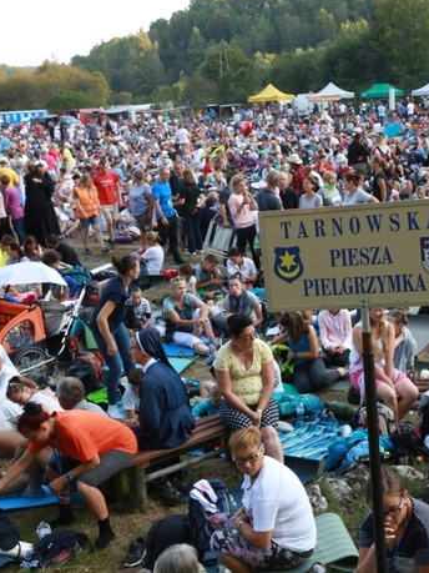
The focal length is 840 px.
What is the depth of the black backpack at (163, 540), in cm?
489.1
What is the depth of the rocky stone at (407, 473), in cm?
579.3
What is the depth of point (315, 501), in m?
5.512
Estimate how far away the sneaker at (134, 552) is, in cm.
514.8
